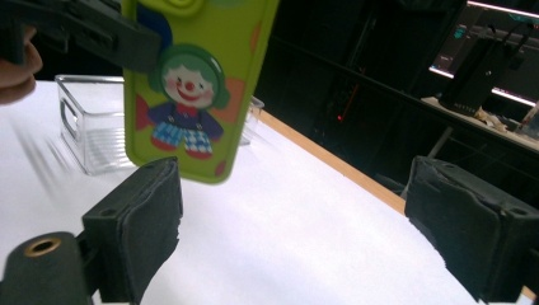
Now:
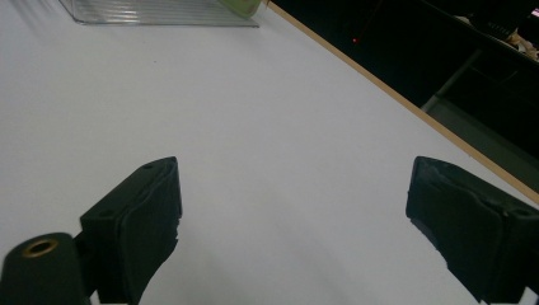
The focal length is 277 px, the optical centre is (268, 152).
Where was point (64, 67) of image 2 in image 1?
[73, 229]
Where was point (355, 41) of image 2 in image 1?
[340, 118]
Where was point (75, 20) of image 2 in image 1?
[86, 172]
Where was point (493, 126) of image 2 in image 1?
hidden
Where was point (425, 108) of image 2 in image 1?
hidden
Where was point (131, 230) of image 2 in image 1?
on the gripper
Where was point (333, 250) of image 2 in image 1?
out of view
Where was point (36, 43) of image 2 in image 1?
[50, 206]
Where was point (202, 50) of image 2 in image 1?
hidden
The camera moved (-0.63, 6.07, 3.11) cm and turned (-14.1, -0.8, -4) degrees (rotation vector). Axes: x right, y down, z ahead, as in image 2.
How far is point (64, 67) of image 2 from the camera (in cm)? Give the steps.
Same point in image 1: (73, 229)
Lens distortion: small
With the camera's turn undone = (73, 229) rotated by (14.1, 0.8, 4) degrees = (82, 146)
Shift in y = 146 - 67 = 79 px
Pixels from centre = 146 - 152 = -6 px
Depth = (focal length * move down - pixels from centre * move ahead) / shift = (277 * 6.07 - (-6) * 3.11) / 79 = (1681.39 - (-18.66)) / 79 = 1700.05 / 79 = 21.5 cm
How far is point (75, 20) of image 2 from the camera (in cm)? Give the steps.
Same point in image 1: (86, 172)
Lens distortion: small
With the camera's turn undone = (86, 172) rotated by (14.1, 0.8, 4) degrees = (90, 91)
Shift in y = 91 - 20 = 71 px
Pixels from centre = 91 - 152 = -61 px
Depth = (focal length * move down - pixels from centre * move ahead) / shift = (277 * 6.07 - (-61) * 3.11) / 71 = (1681.39 - (-189.71)) / 71 = 1871.1 / 71 = 26.4 cm
